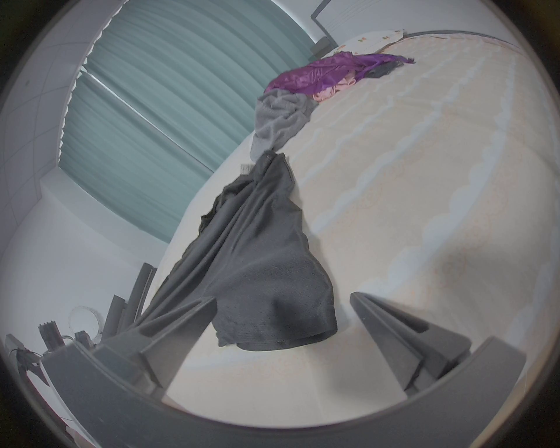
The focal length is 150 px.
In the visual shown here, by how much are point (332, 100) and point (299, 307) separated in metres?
0.435

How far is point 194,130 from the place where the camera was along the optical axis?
1.240 meters

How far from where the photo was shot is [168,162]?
1392 millimetres

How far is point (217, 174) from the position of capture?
0.974 m

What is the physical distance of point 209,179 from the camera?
1168 millimetres

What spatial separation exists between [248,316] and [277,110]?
38.9 centimetres

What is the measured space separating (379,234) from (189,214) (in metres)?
1.000

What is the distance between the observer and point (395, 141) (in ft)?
0.384

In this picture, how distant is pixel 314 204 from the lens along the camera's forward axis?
0.507 ft

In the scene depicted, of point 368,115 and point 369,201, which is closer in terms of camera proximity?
point 369,201

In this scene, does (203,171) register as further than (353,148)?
Yes

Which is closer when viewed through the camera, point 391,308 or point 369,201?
point 391,308

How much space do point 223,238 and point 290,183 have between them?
13.1cm

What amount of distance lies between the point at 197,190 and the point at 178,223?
69.2cm

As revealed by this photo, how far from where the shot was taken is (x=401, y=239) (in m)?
0.080

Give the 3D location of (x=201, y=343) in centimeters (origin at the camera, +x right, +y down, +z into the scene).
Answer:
(-10.5, 15.9, 15.5)

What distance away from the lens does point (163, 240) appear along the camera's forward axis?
2155 mm

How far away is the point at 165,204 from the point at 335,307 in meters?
2.301

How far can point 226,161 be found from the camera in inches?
40.67

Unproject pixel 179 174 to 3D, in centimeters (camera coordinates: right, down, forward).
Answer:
(-116.8, -58.1, 151.1)

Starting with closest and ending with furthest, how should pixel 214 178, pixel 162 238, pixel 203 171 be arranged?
pixel 214 178
pixel 203 171
pixel 162 238

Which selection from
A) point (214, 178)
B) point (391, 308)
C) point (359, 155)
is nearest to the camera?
point (391, 308)

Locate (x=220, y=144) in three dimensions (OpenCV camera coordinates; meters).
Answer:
(-0.612, -0.826, 1.389)
